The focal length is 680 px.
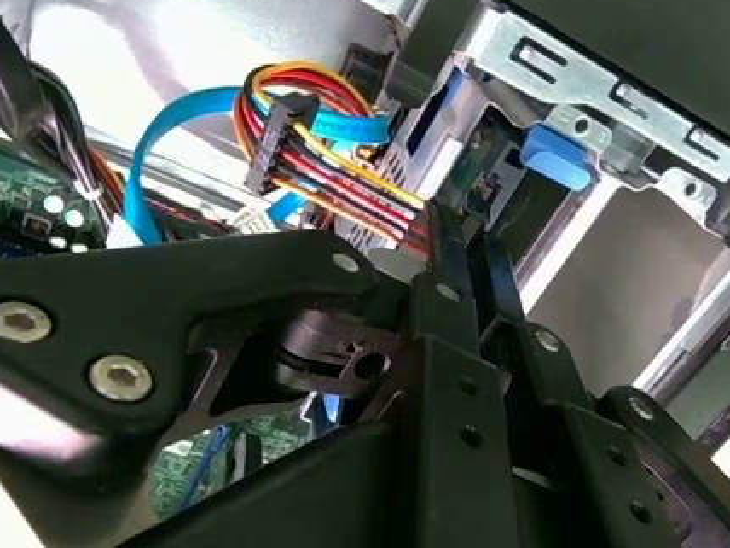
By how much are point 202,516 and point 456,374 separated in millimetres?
40

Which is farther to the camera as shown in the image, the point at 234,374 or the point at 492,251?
the point at 492,251

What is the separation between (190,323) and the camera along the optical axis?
0.083 meters

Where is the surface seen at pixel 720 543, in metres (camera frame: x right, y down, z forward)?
(0.052, 0.040, 0.095)

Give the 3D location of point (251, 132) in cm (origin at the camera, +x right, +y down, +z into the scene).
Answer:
(-2.6, -3.3, 16.2)

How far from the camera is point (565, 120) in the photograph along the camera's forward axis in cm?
15.3

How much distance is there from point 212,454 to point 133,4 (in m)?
0.230

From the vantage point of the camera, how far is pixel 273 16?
0.287 meters

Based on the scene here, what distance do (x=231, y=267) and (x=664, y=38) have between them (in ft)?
0.320

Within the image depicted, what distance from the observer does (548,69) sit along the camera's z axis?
0.137m

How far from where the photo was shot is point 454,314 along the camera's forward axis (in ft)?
0.379

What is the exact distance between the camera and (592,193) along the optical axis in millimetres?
169

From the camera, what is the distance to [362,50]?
266 millimetres

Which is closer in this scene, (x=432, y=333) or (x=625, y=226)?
(x=432, y=333)

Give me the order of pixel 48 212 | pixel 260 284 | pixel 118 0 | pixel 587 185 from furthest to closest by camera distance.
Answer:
1. pixel 48 212
2. pixel 118 0
3. pixel 587 185
4. pixel 260 284

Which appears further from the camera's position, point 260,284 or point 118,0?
point 118,0

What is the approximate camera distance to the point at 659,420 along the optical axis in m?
0.114

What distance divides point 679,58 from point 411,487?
108mm

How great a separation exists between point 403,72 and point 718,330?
11.0 cm

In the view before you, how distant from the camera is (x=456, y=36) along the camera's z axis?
13.2 cm

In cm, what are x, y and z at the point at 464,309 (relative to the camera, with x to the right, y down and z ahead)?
(1.8, 0.6, 11.9)

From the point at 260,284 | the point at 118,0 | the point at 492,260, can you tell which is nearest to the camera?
the point at 260,284

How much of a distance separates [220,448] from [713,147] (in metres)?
0.296
